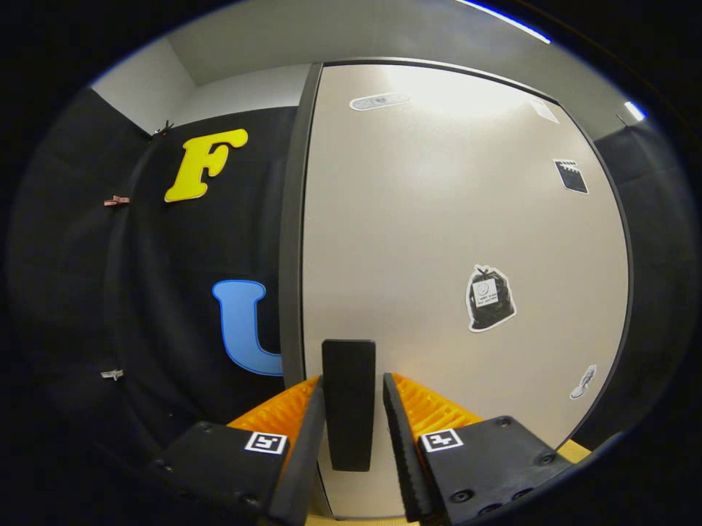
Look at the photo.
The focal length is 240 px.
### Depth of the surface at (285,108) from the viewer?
Close to 70.8 cm.

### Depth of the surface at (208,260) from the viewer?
Close to 62.4 cm.

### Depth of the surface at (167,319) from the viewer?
Close to 58.2 cm.

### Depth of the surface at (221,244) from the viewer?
Close to 63.2 cm.

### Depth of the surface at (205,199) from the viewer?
Close to 64.9 cm.

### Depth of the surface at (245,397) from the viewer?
Close to 56.7 cm.

